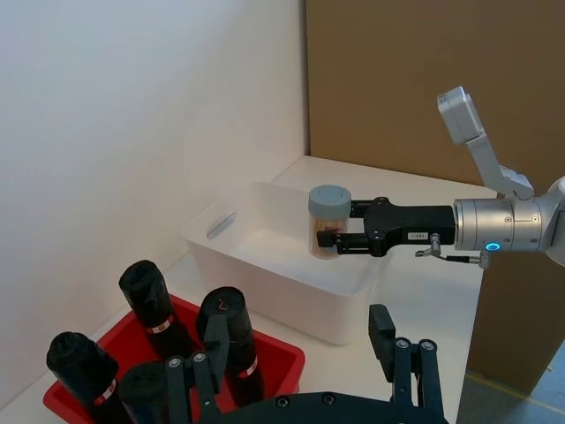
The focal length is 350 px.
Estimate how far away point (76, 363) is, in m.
0.31
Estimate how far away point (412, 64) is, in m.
0.75
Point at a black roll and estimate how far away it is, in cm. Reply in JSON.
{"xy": [77, 361], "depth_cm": 31.3}
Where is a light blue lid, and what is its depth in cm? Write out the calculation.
Location: (330, 200)
Opposite edges: (309, 200), (351, 203)
Span in pixels = √((351 − 309)² + (203 − 200)²) = 42 px
Actual span ≈ 4.7 cm
Distance from the camera = focal length × actual span / span in pixels = 350 × 4.7 / 42 = 39.2 cm
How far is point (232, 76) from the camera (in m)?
0.68
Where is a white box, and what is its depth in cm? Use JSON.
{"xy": [248, 240], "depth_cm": 67.8}
